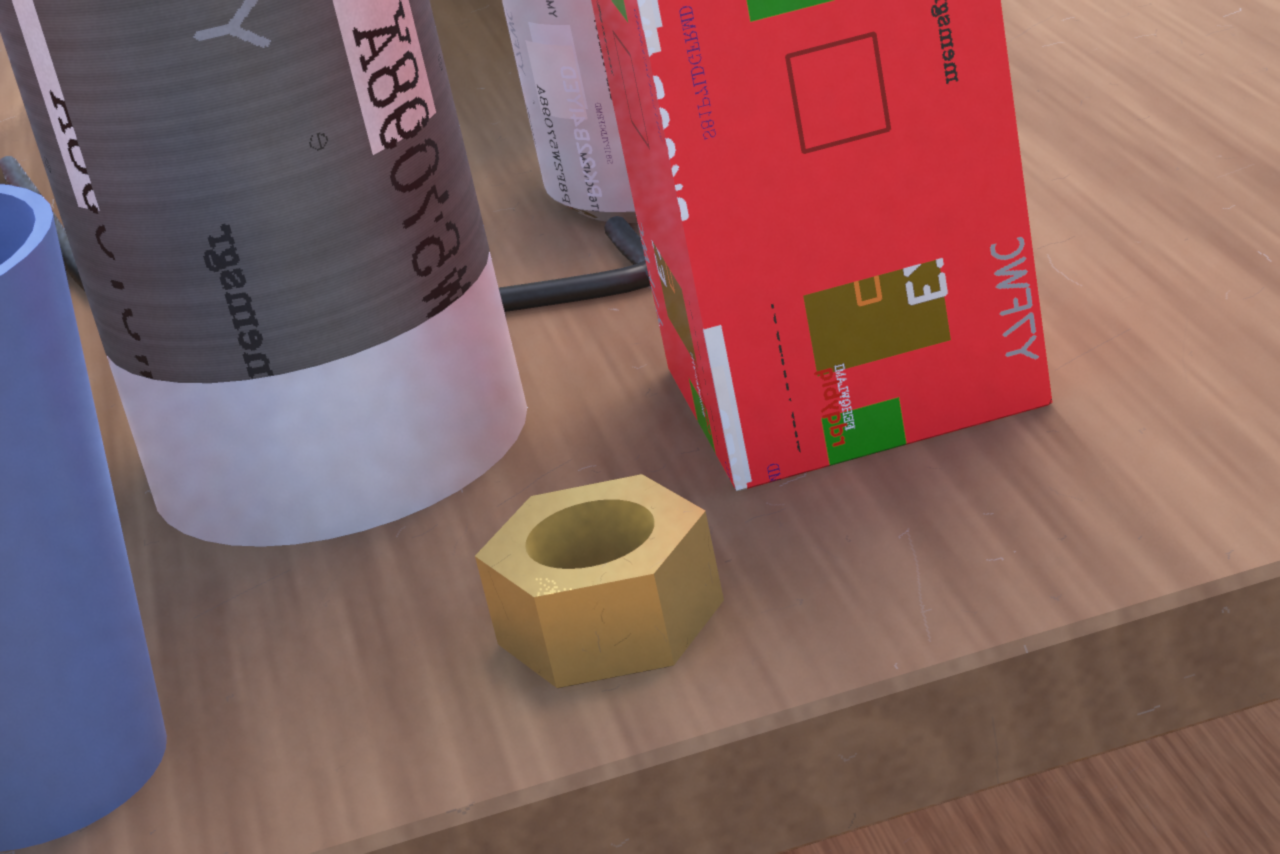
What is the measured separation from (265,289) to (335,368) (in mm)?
23

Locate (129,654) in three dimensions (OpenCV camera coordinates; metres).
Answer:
(-0.093, 0.041, 0.439)

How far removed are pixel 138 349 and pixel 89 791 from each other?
10.9 cm

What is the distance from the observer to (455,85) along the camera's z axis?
77.0 centimetres

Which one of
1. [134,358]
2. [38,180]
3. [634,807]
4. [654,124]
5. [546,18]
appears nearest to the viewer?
[634,807]

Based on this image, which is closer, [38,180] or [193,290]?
[193,290]

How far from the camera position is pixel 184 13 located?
46.4cm

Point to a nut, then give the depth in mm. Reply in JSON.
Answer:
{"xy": [607, 600], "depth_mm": 440}

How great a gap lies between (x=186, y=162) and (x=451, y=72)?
0.312m

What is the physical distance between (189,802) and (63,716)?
2.9 centimetres

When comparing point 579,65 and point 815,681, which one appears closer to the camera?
point 815,681

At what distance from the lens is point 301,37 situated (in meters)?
0.473

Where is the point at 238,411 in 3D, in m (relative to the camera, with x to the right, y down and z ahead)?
(-0.084, -0.003, 0.504)

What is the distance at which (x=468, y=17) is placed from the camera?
32.73 inches

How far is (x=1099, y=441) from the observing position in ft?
1.611

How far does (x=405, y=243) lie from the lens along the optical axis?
1.643 ft

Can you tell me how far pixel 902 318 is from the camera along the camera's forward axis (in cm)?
49.2

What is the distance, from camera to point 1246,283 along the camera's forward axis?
21.29 inches
